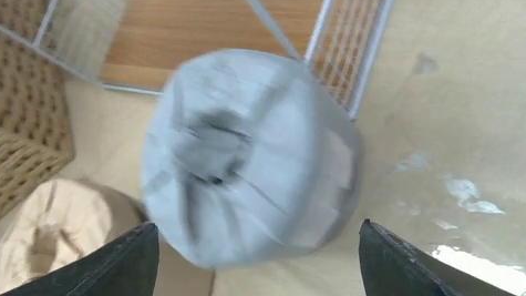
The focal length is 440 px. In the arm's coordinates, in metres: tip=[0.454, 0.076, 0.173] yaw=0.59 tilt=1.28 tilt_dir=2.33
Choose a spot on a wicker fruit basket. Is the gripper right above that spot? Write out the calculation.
Wicker fruit basket: at (0, 139)
Where the gripper would land: (381, 282)
Error right in the picture ~ -0.324 m
Error up in the picture ~ 0.142 m
Picture right, in the arm's axes = (cos(yaw), sin(yaw)) = (cos(0.59), sin(0.59)) = (0.831, 0.556)
Picture up, in the arm's axes = (-sin(yaw), cos(yaw)) = (-0.556, 0.831)
Move = error right * picture right + error up * picture up = -0.324 * (0.831, 0.556) + 0.142 * (-0.556, 0.831) = (-0.348, -0.062) m
Target = tip + move = (0.454, 0.076) + (-0.348, -0.062) = (0.106, 0.014) m
Distance to move = sqrt((-0.348)**2 + (-0.062)**2) = 0.353 m
Lined up (within 0.02 m)? 0.353 >= 0.02, so no
